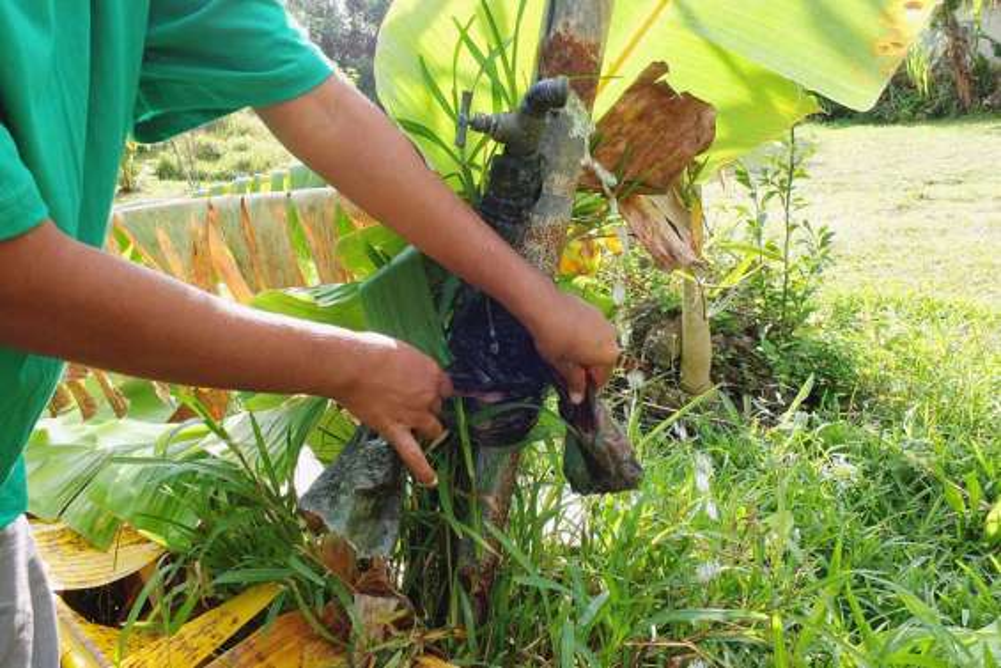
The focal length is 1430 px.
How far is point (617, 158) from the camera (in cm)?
164.7
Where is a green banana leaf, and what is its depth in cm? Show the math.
Position in the image: (142, 465)
Edges: (32, 493), (319, 419)
Span in the image = √((319 − 32)² + (493 − 419)²) = 296 px
Actual span ≈ 38.0 cm
Depth = focal length × actual span ÷ span in the image = 1430 × 38.0 ÷ 296 = 183.6 cm
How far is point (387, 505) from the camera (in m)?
1.537
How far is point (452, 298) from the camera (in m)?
1.629
